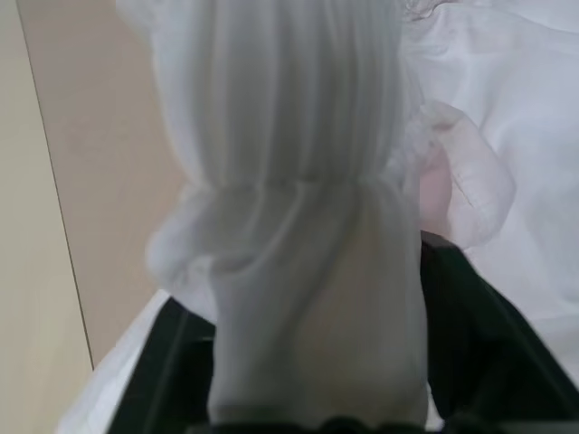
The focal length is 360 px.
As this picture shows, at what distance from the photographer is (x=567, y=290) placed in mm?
147

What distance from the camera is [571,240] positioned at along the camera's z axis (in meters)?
0.148

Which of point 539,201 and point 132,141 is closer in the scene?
point 539,201

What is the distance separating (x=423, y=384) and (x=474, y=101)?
156 mm

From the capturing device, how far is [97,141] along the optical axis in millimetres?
266

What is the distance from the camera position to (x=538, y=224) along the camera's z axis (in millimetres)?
153

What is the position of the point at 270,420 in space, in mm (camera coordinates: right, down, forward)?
(-3, 37, 65)

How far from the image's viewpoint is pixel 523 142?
162 millimetres

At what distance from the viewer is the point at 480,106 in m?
0.173

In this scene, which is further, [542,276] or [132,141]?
[132,141]

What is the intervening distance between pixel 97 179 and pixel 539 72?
27.8cm

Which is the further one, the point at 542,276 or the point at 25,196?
the point at 25,196

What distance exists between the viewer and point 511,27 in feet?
0.584

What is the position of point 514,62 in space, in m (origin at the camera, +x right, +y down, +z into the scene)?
(0.114, -0.078, 0.174)

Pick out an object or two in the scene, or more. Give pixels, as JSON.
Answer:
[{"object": "gathered cloth", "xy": [308, 272]}]

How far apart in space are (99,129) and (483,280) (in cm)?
28.1

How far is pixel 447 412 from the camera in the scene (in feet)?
0.224

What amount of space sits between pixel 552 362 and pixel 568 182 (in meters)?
0.124
